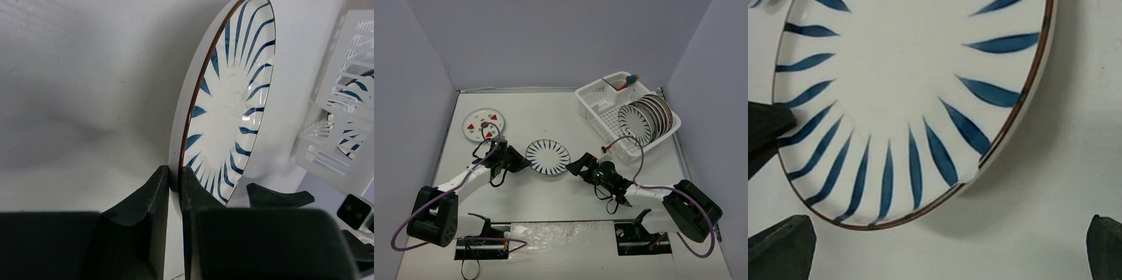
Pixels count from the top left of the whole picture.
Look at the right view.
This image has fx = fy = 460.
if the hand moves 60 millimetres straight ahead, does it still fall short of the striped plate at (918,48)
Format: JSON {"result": true}
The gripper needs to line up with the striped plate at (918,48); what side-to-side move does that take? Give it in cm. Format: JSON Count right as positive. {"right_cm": -1.7}
